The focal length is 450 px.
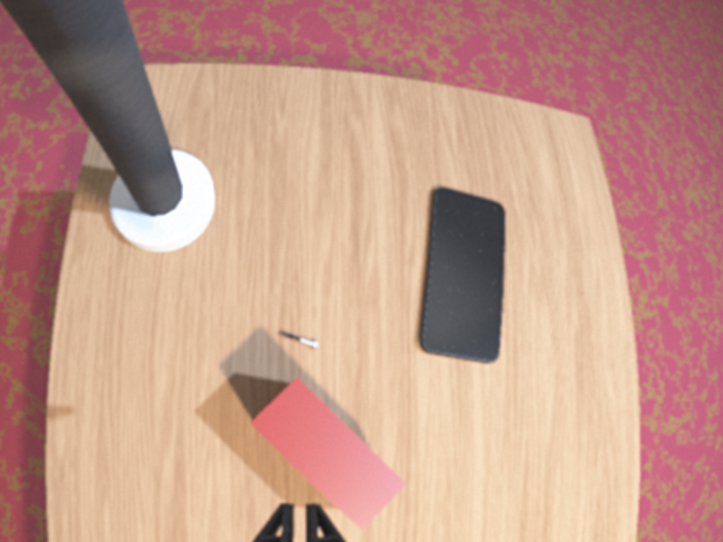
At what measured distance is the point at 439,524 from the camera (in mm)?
335

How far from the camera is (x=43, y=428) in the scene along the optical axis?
814mm

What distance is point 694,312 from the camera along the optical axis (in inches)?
52.47

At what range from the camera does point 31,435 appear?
0.801 m

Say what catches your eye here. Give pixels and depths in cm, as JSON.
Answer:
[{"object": "bolt", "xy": [302, 340], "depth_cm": 35.2}, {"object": "phone", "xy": [464, 278], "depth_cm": 39.5}, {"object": "block", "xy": [327, 453], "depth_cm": 27.3}]

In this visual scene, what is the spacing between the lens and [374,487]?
27.3 cm

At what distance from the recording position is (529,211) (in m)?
0.444

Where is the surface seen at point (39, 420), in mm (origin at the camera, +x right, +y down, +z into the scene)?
(-735, 341, 817)

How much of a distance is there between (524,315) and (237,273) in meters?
0.262

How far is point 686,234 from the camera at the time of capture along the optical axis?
143.0cm

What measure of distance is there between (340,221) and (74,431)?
28.7 cm

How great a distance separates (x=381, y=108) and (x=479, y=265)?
7.25 inches

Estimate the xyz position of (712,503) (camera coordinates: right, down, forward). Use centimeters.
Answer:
(129.9, 79.3, 114.5)

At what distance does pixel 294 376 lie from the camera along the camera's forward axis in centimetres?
34.7

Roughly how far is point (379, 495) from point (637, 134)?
1.785 metres
